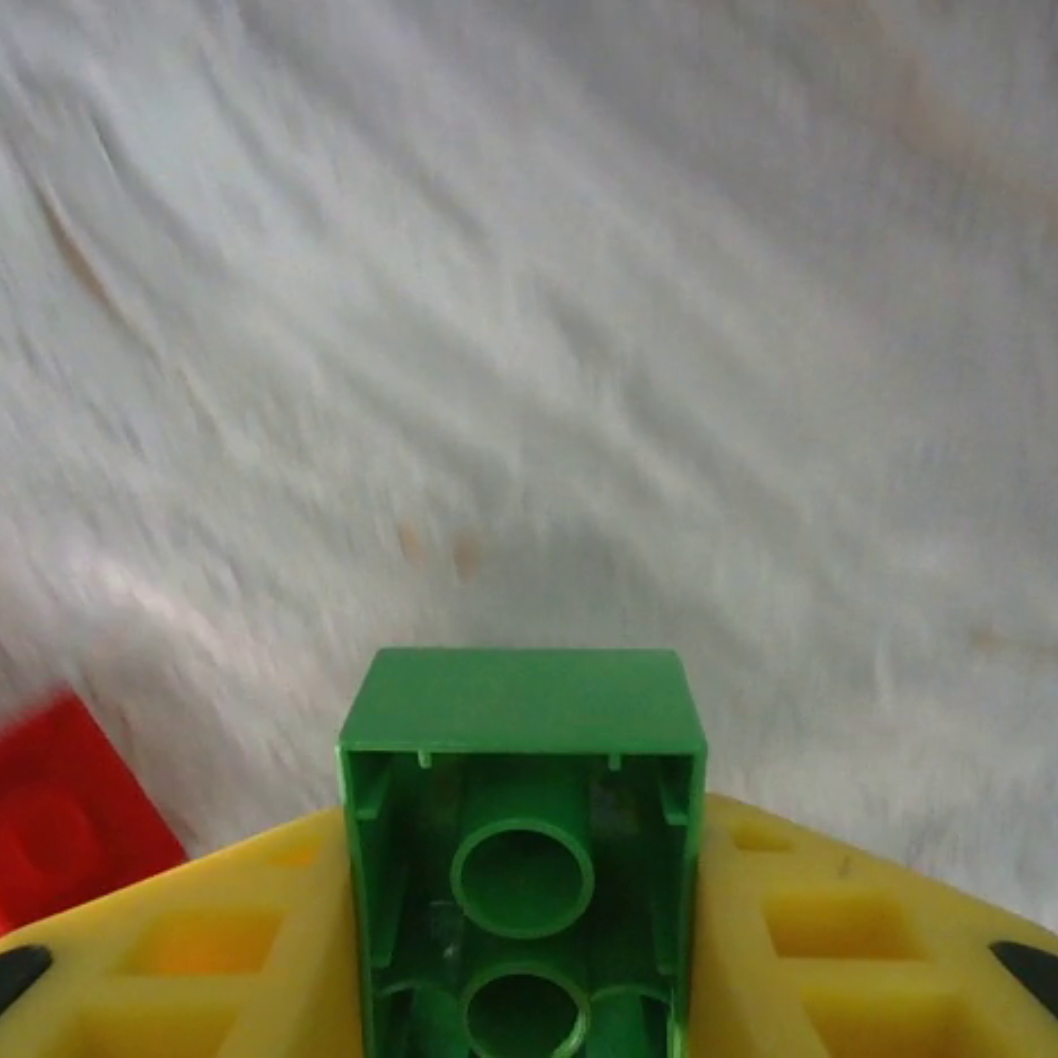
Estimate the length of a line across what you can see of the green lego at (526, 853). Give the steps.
Actual span ≈ 3.0 cm
Edges: (351, 853), (697, 853)
Span in the image = 697 - 351 = 346 px
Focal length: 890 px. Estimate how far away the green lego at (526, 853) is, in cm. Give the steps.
Depth = focal length × actual span / span in the image = 890 × 3.0 / 346 = 7.7 cm
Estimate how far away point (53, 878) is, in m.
0.107
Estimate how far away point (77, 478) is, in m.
0.121
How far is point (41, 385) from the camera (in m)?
0.120
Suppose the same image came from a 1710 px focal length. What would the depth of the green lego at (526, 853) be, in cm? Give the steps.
Depth = focal length × actual span / span in the image = 1710 × 3.0 / 346 = 14.8 cm
